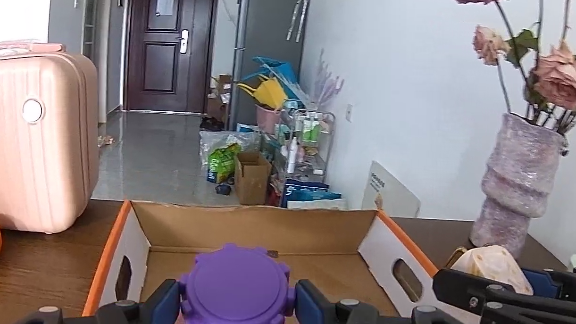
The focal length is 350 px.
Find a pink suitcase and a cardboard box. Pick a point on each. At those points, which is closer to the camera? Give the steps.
Pink suitcase: pixel (19, 115), depth ≈ 34.7 cm
Cardboard box: pixel (252, 169), depth ≈ 223.6 cm
Comparison: 34.7 < 223.6
Closer: pink suitcase
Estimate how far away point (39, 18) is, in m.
2.036
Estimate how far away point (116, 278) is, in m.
0.303
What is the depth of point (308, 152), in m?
1.997
